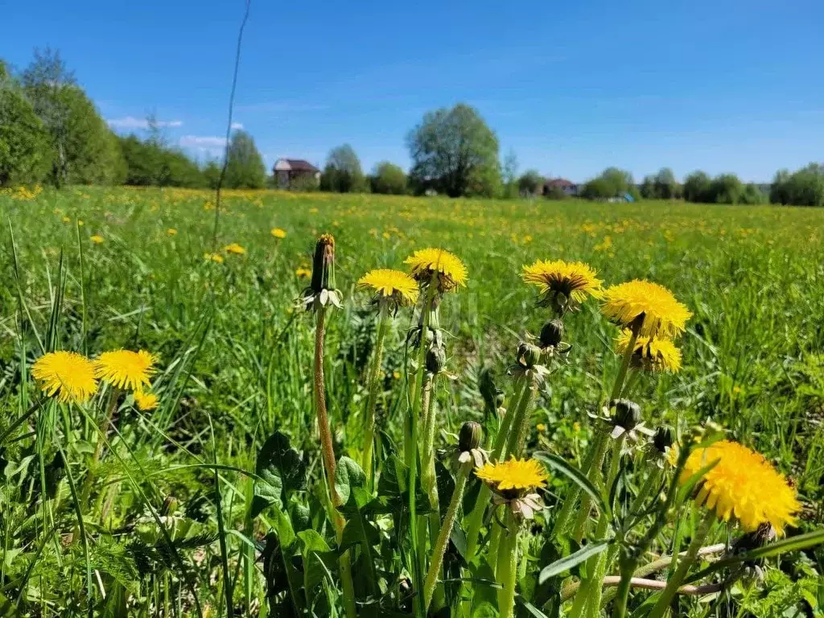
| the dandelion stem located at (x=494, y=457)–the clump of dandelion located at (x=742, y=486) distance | 12.0 cm |
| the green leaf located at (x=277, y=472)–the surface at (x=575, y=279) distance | 18.3 cm |
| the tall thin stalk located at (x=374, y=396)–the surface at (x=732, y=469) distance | 19.2 cm |
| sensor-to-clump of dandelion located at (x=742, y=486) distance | 25.8 cm |
